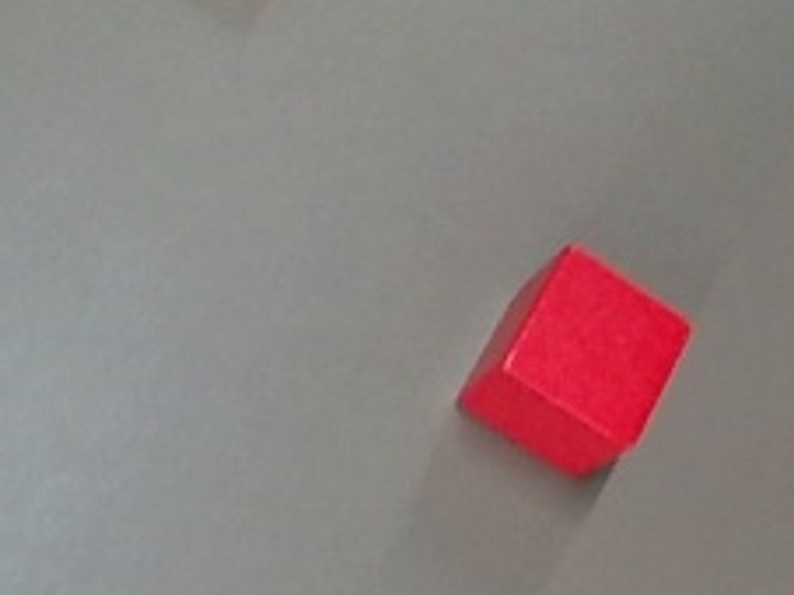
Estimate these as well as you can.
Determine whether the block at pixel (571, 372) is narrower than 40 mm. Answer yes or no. No.
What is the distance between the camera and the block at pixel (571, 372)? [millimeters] 417 mm.
